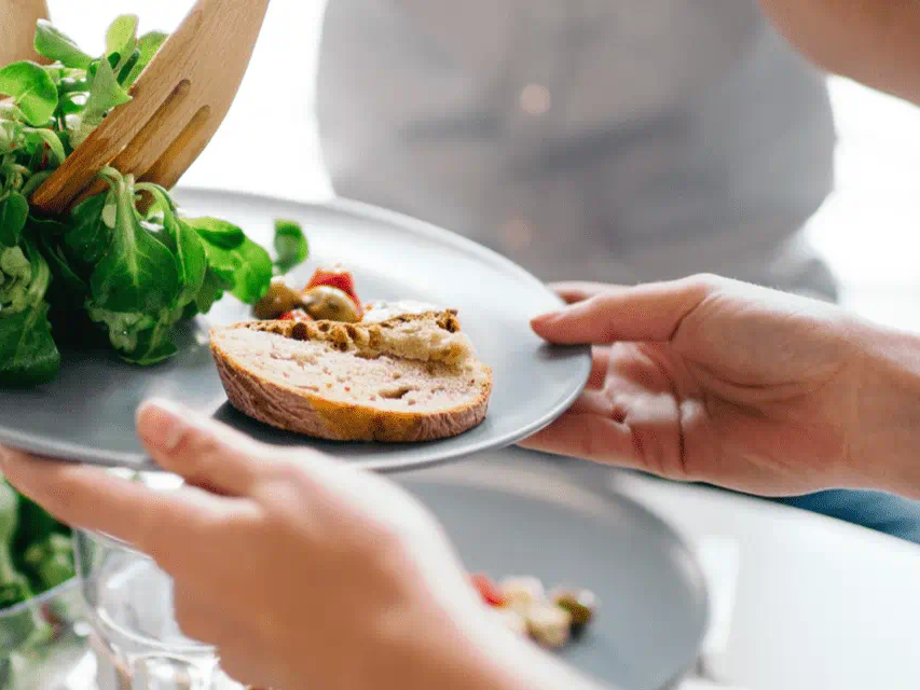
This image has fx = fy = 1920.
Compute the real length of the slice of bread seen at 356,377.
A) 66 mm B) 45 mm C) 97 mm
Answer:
C) 97 mm
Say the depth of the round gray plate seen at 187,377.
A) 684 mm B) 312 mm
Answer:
A) 684 mm
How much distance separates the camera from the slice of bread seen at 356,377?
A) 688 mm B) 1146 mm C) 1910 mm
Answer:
A) 688 mm
